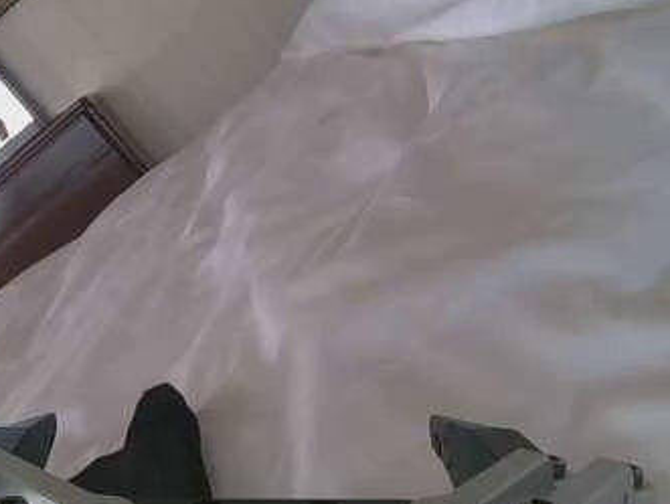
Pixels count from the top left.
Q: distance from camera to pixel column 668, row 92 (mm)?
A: 351 millimetres
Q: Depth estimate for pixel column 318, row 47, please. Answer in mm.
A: 1330 millimetres
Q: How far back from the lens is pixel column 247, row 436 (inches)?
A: 14.4 inches
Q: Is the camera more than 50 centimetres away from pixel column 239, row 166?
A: yes
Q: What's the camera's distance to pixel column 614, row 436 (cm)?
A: 23.8 centimetres
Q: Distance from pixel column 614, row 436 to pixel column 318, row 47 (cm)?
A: 116.5 centimetres
